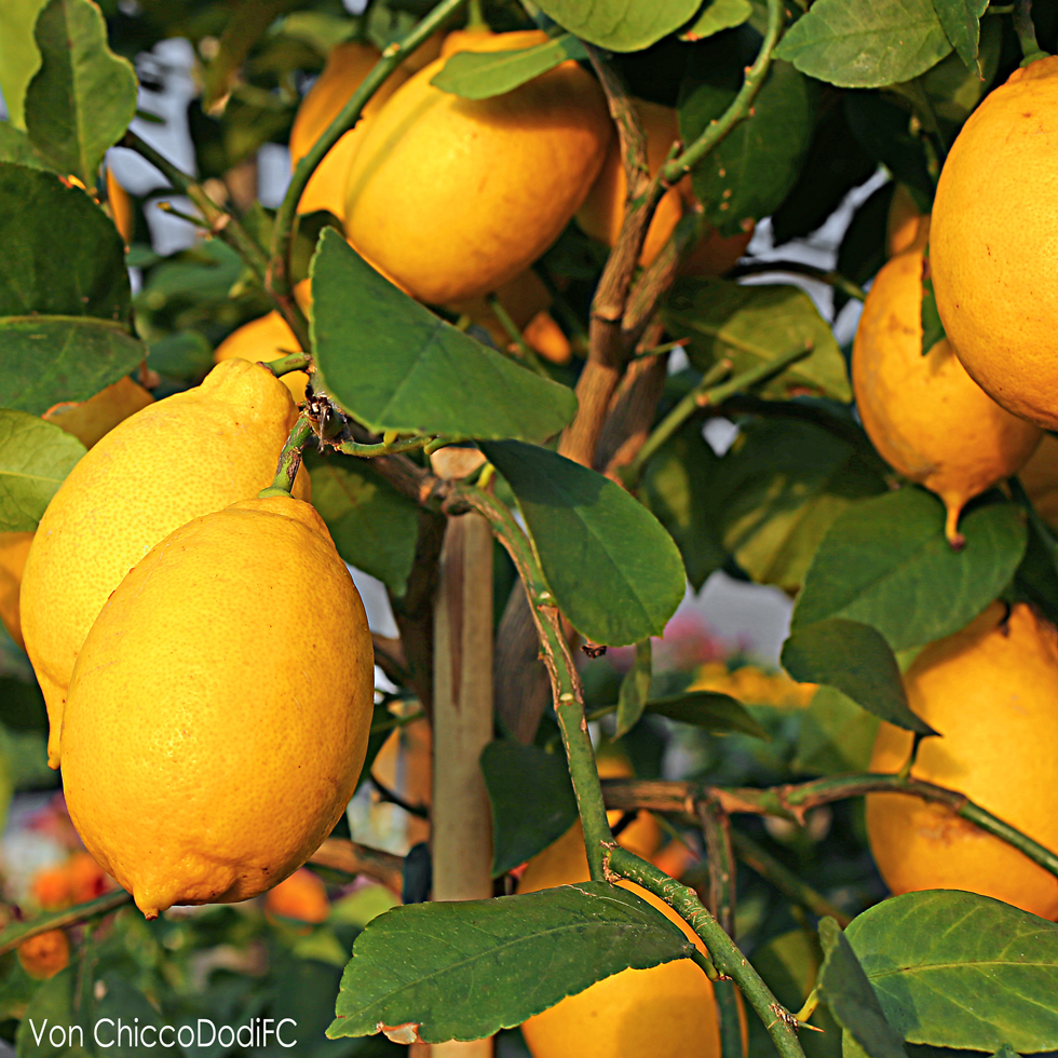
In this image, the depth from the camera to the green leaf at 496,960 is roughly 32.8cm.
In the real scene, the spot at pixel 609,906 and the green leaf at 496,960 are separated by 3.5cm, point to point.
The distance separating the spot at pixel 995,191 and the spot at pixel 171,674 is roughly 24.0cm.
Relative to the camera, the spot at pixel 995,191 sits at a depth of 40.6cm.
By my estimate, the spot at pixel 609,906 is 35.1cm from the camera.
